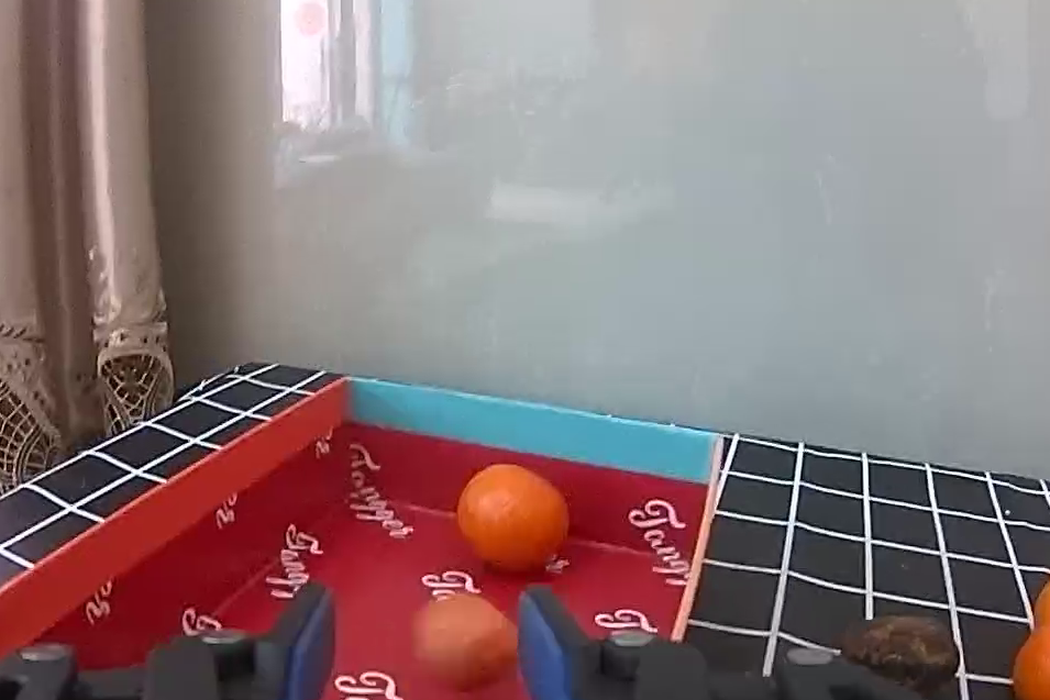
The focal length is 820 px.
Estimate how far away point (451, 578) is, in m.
0.320
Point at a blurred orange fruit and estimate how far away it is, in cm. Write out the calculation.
Position in the image: (464, 641)
Edges: (465, 592), (465, 691)
Size in pixels = 691 - 592 = 99 px
Real size ~ 3.2 cm
Depth = focal length * real size / size in pixels = 820 * 3.2 / 99 = 26.5 cm
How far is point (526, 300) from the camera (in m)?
0.540
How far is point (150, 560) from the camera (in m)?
0.258
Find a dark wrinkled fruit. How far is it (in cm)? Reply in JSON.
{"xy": [901, 652], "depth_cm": 22.6}
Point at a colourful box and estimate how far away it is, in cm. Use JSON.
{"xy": [184, 509], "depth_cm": 27.4}
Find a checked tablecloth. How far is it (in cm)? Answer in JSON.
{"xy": [942, 542], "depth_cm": 33.5}
